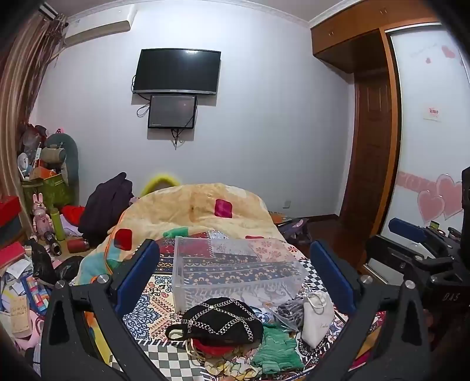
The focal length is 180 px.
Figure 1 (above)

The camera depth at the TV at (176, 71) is 48.6 inches.
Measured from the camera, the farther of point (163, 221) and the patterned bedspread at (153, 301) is point (163, 221).
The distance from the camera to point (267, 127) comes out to 65.3 inches.
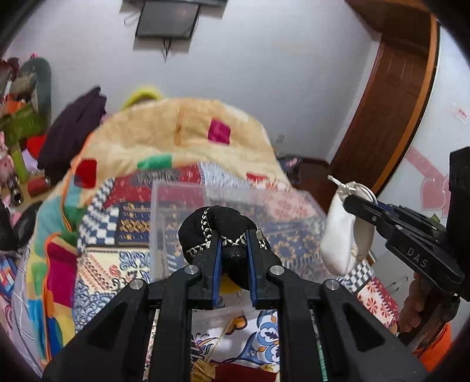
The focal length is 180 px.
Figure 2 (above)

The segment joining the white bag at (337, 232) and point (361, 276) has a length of 10.4 inches.
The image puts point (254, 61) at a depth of 46.1 inches.
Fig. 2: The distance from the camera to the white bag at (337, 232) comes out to 5.5 inches.
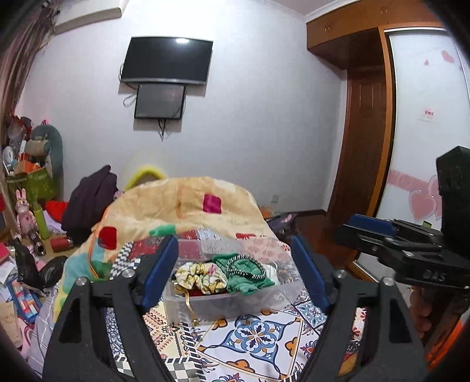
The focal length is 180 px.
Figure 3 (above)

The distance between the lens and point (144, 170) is 55.2 inches.
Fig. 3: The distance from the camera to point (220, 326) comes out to 9.4 inches.
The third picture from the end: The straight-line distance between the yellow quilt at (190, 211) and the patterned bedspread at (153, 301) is 20.7 inches.
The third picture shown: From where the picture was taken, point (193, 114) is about 55.7 inches away.
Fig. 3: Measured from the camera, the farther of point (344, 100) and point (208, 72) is point (344, 100).
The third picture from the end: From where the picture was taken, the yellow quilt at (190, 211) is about 30.7 inches away.
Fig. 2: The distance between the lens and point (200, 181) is 15.1 inches.
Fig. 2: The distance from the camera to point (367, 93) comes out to 56.7 inches.
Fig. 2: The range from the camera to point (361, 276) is 11.0 inches.
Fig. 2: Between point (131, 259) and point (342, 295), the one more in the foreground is point (342, 295).
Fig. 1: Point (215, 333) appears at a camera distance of 7.0 inches.
